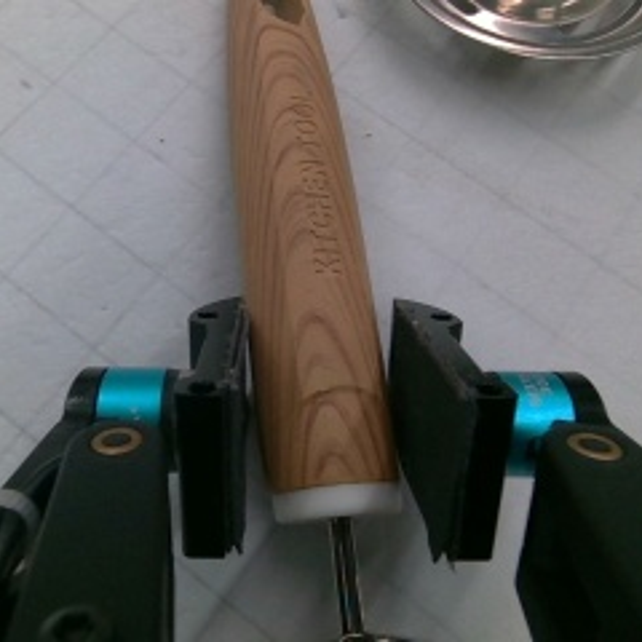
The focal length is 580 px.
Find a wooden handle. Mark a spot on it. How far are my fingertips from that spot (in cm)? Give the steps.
Where the fingertips would meet: pixel (312, 358), depth ≈ 11.4 cm
Wooden handle: pixel (314, 341), depth ≈ 8.0 cm
Forward = object depth − fingertip depth = 8.0 − 11.4 = -3.4 cm
Right of the fingertips ≈ -0.3 cm
Down from the fingertips ≈ -0.5 cm
Straight-line distance = √(forward² + right² + down²) = √((-3.4)² + (-0.3)² + (-0.5)²) = 3.4 cm
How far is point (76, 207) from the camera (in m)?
0.121
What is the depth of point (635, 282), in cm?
12.2
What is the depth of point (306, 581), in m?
0.102
